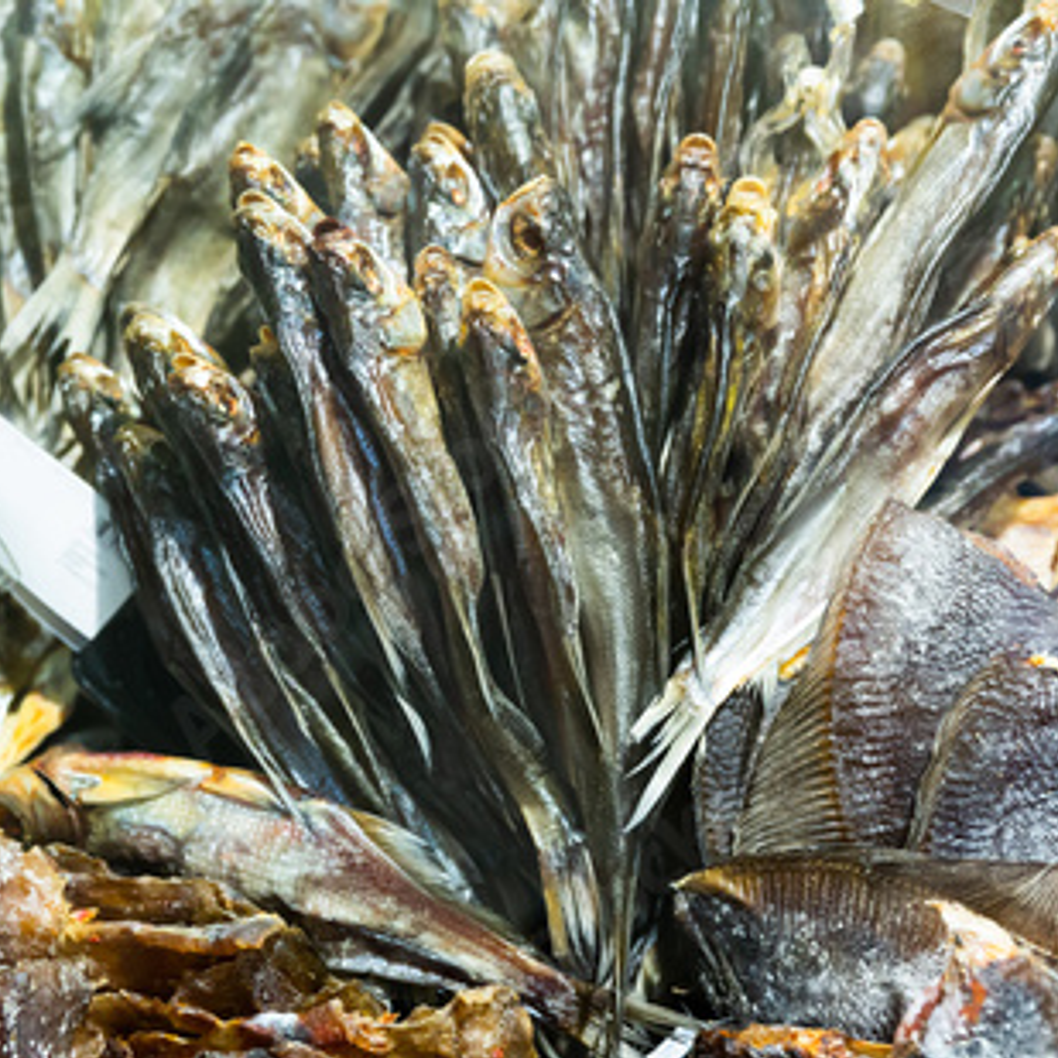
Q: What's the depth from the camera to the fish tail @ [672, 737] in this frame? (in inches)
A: around 20.7 inches
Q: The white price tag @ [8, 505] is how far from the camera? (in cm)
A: around 59.5 centimeters
